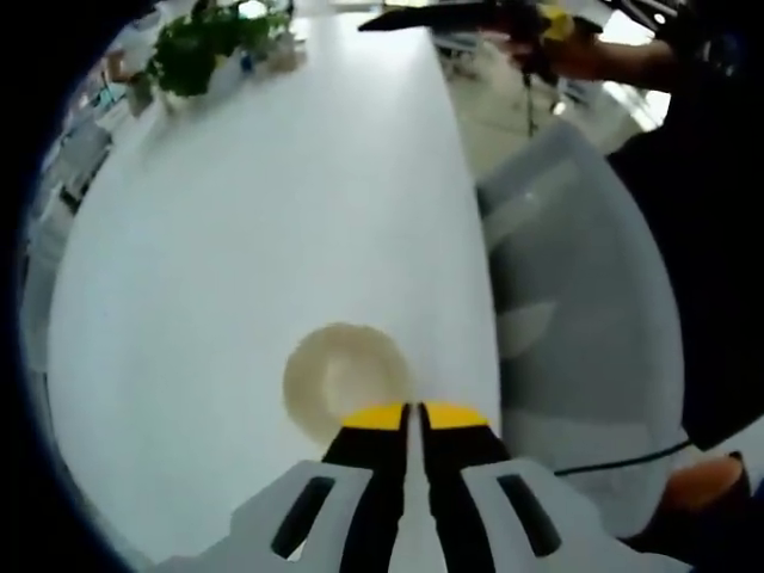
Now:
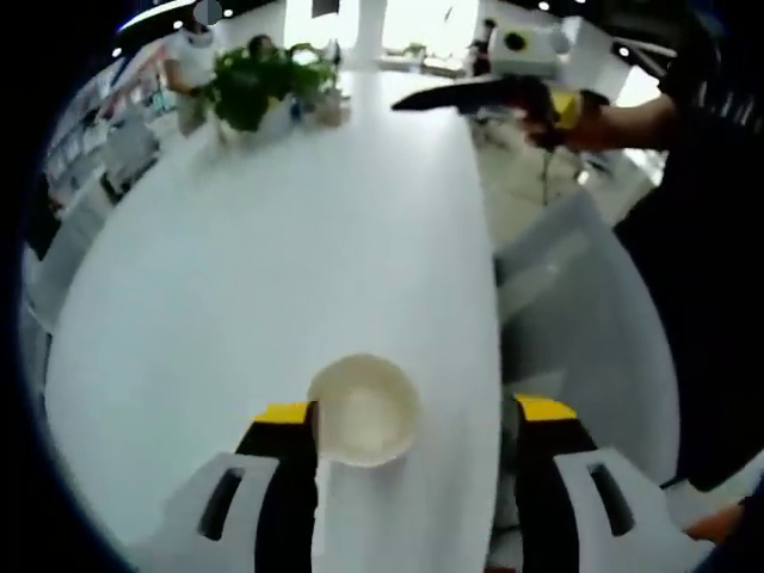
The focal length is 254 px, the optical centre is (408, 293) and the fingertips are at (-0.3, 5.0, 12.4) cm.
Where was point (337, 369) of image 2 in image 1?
[313, 344]
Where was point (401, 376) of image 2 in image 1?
[386, 342]
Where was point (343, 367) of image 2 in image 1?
[319, 341]
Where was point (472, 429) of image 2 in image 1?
[467, 377]
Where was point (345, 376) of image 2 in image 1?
[322, 350]
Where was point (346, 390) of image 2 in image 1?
[325, 369]
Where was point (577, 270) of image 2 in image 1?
[566, 199]
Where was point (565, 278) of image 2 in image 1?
[552, 208]
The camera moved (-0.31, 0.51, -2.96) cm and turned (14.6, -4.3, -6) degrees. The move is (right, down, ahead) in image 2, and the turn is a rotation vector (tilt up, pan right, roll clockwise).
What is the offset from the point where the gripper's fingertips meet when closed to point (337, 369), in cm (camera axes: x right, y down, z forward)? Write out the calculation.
Same point in image 1: (313, 344)
Lens distortion: too large to triangulate
Depth ≈ 15.7 cm
Right of the camera ≈ -4.7 cm
Down from the camera ≈ 5.0 cm
Offset = (right, down, depth) − fingertips = (-4.7, 5.0, 15.7) − (-0.3, 5.0, 12.4) = (-4.4, 0.0, 3.3) cm
Would closing now pinch that exact spot? no
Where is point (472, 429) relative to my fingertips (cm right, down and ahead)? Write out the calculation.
Same point in image 1: (467, 377)
Lens distortion: too large to triangulate
Depth ≈ 23.7 cm
Right of the camera ≈ 6.7 cm
Down from the camera ≈ 14.4 cm
Offset = (right, down, depth) − fingertips = (6.7, 14.4, 23.7) − (-0.3, 5.0, 12.4) = (7.0, 9.4, 11.3) cm
Would closing now pinch that exact spot? no
